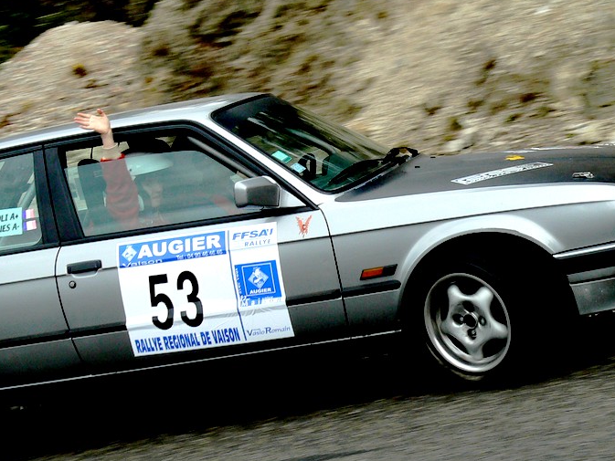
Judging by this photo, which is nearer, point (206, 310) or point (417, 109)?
point (206, 310)

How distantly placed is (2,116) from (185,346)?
16.9 m

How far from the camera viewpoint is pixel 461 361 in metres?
10.4

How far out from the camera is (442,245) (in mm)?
10210

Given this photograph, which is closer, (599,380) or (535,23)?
(599,380)

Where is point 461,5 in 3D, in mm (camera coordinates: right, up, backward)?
(1733, 2538, -22019)

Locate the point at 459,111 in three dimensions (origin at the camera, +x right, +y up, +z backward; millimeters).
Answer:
(1537, 1204, -19765)

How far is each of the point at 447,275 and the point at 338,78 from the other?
12711 millimetres

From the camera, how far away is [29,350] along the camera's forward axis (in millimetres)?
11064

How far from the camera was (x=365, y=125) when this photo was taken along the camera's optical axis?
69.4ft

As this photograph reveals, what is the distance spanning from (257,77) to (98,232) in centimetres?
1294

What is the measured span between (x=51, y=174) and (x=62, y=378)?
1197 mm

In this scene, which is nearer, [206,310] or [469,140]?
[206,310]

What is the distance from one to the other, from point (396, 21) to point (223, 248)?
1283 cm

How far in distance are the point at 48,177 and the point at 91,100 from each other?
1521cm

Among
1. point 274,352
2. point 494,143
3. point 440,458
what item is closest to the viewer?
point 440,458

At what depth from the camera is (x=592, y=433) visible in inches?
350

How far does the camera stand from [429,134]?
19.8 m

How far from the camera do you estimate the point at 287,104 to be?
41.7 ft

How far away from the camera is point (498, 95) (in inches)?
770

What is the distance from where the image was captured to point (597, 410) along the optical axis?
9.33m

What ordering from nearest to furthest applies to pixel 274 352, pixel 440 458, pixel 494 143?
pixel 440 458, pixel 274 352, pixel 494 143

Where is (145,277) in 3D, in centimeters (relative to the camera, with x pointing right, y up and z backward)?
(-89, -26, -1066)
